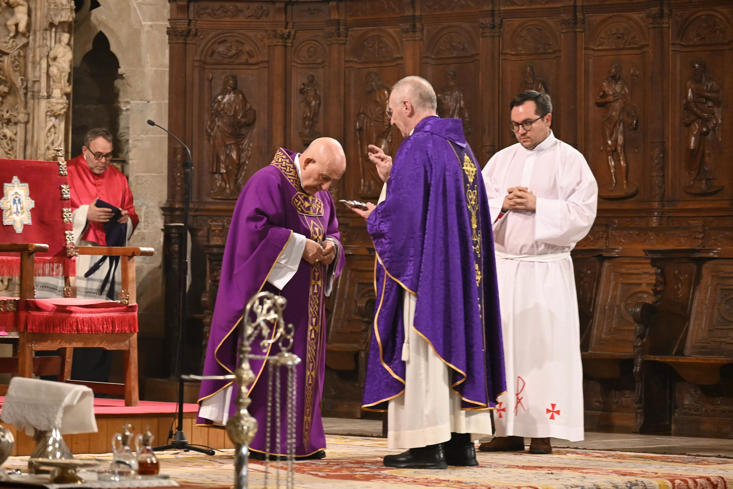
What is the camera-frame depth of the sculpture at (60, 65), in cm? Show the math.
Edge pixels: (62, 33), (61, 98)
True span across the view ~ 38.4 cm
Span in the image = sqrt((62 - 61)**2 + (98 - 33)**2) = 65 px
Focal length ~ 3040 px
Depth = focal length * true span / span in the image = 3040 * 38.4 / 65 = 1795.9 cm
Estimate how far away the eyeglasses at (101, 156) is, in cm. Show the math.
Edge pixels: (93, 156), (112, 157)
True span across the view ~ 10.9 cm
Span in the image = sqrt((112 - 93)**2 + (157 - 156)**2) = 19 px
Depth = focal length * true span / span in the image = 3040 * 10.9 / 19 = 1744.0 cm
